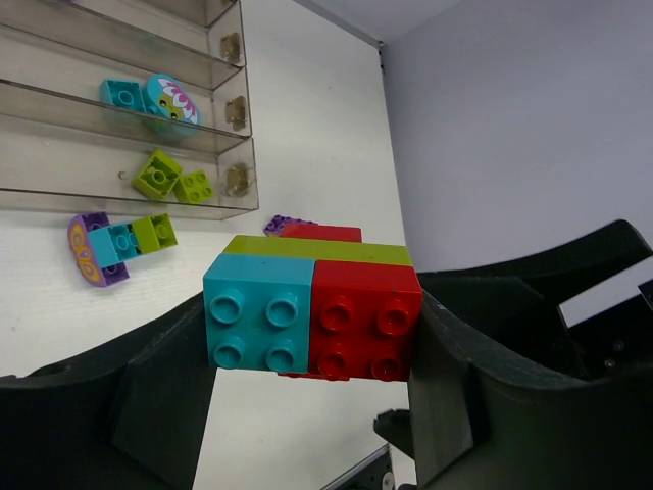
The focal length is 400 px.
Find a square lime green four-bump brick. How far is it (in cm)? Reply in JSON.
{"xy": [153, 230], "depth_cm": 35.0}
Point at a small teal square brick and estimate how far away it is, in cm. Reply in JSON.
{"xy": [257, 295], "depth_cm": 11.1}
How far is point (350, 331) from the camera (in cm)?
11.5
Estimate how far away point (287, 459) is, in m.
0.482
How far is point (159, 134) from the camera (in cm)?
39.5
